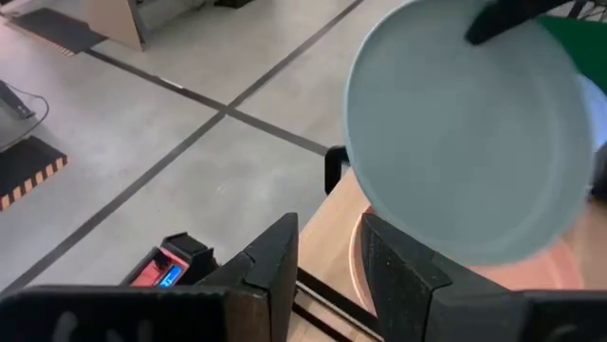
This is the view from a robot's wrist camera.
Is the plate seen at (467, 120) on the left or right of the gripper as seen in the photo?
right
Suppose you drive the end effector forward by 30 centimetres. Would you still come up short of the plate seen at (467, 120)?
no
